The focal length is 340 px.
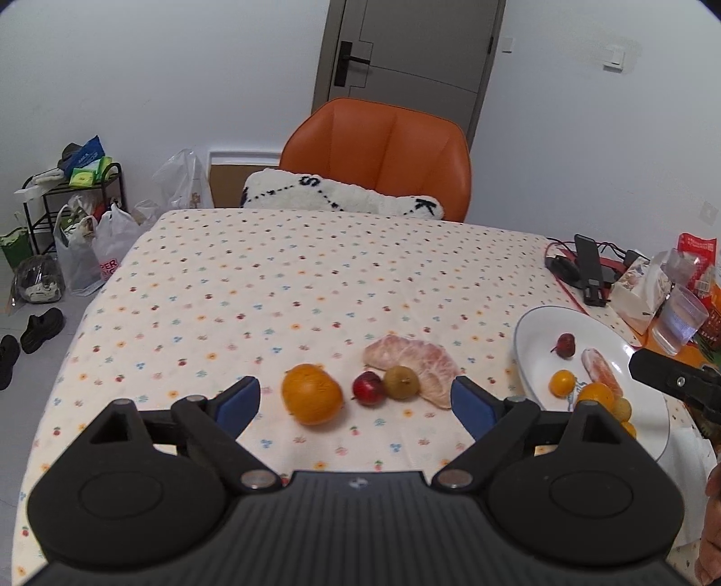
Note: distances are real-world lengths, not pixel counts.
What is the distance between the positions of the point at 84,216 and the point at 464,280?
1639 millimetres

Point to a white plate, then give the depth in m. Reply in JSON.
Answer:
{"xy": [532, 333], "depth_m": 0.305}

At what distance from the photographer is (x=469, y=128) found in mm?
1610

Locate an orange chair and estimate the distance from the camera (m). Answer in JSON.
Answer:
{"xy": [383, 153], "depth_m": 0.802}

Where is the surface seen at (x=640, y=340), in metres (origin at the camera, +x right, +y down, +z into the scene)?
(0.446, 0.062, 0.386)

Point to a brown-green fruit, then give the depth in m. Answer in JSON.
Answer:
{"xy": [402, 382], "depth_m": 0.242}

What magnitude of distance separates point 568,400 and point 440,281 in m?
0.209

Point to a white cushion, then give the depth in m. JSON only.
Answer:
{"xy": [338, 196], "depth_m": 0.743}

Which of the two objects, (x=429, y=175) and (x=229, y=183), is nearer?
(x=429, y=175)

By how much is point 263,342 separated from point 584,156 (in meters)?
1.262

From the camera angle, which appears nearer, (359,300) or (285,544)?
(285,544)

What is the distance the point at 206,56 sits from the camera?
1.142 meters

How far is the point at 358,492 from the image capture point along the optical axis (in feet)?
0.185

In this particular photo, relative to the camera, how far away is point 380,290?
1.194 ft

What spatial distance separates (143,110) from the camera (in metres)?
1.212

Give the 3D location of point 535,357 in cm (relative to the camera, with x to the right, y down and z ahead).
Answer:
(17.8, 5.6, 30.0)

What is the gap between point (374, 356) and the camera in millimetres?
273

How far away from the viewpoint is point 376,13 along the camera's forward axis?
3.774 feet

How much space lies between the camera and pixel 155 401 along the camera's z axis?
0.207 meters

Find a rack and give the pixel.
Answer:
(76,189)

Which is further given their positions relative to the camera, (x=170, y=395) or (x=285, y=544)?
(x=170, y=395)

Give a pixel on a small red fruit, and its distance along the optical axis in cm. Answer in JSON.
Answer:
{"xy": [369, 388], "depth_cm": 23.4}

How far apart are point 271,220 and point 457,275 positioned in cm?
26.8
